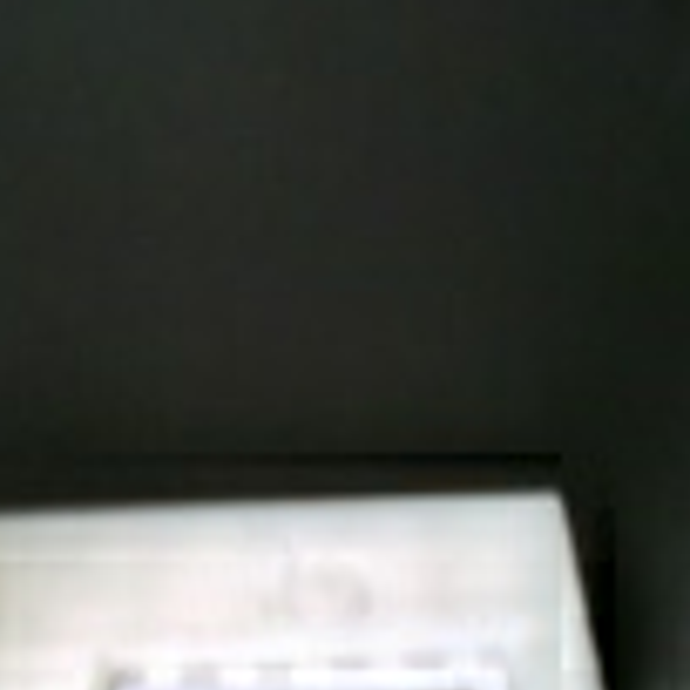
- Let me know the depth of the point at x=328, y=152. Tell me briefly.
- 8.1 cm.
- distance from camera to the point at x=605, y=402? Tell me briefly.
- 8.3 cm.
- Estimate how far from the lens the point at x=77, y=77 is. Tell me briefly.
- 8.1 cm from the camera.
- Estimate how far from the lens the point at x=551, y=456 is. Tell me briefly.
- About 8.4 cm from the camera.
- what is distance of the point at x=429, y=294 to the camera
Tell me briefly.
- Somewhere near 8.2 cm.
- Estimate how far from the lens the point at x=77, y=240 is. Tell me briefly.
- Approximately 8.3 cm.
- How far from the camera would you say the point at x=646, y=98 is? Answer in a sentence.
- That's 7.8 cm.
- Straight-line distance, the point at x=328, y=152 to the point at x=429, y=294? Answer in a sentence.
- The distance is about 1.0 cm.
